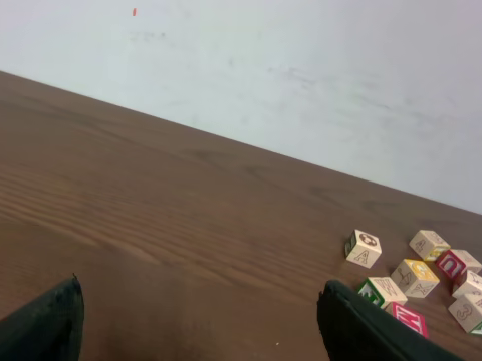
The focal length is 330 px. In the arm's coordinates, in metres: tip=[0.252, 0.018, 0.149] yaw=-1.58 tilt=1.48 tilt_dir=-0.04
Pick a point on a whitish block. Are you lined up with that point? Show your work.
Whitish block: at (473, 310)
Spot straight below the gripper: below the image
Error right in the image ≈ 0.335 m
Error up in the image ≈ 0.155 m
Image right, in the arm's axes = (cos(yaw), sin(yaw)) = (cos(-1.58), sin(-1.58)) = (-0.009, -1.000)
Image up, in the arm's axes = (-sin(yaw), cos(yaw)) = (1.000, -0.009)
Move = error right * image right + error up * image up = 0.335 * (-0.009, -1.000) + 0.155 * (1.000, -0.009) = (0.152, -0.336) m
Target = tip + move = (0.252, 0.018) + (0.152, -0.336) = (0.404, -0.318) m
Distance to move = sqrt(0.152^2 + (-0.336)^2) = 0.369 m
Lined up (within 0.02 m)? 0.369 >= 0.02, so no
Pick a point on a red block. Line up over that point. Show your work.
Red block: at (406, 312)
Spot straight below the gripper: below the image
Error right in the image ≈ 0.235 m
Error up in the image ≈ 0.130 m
Image right, in the arm's axes = (cos(yaw), sin(yaw)) = (cos(-1.58), sin(-1.58)) = (-0.009, -1.000)
Image up, in the arm's axes = (-sin(yaw), cos(yaw)) = (1.000, -0.009)
Move = error right * image right + error up * image up = 0.235 * (-0.009, -1.000) + 0.130 * (1.000, -0.009) = (0.128, -0.236) m
Target = tip + move = (0.252, 0.018) + (0.128, -0.236) = (0.380, -0.218) m
Distance to move = sqrt(0.128^2 + (-0.236)^2) = 0.268 m
Lined up before moving (within 0.02 m)? 0.268 >= 0.02, so no
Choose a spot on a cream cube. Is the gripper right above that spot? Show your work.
Cream cube: at (364, 245)
Spot straight below the gripper: below the image
Error right in the image ≈ 0.233 m
Error up in the image ≈ 0.221 m
Image right, in the arm's axes = (cos(yaw), sin(yaw)) = (cos(-1.58), sin(-1.58)) = (-0.009, -1.000)
Image up, in the arm's axes = (-sin(yaw), cos(yaw)) = (1.000, -0.009)
Move = error right * image right + error up * image up = 0.233 * (-0.009, -1.000) + 0.221 * (1.000, -0.009) = (0.219, -0.235) m
Target = tip + move = (0.252, 0.018) + (0.219, -0.235) = (0.471, -0.217) m
Distance to move = sqrt(0.219^2 + (-0.235)^2) = 0.321 m
Lined up (within 0.02 m)? 0.321 >= 0.02, so no
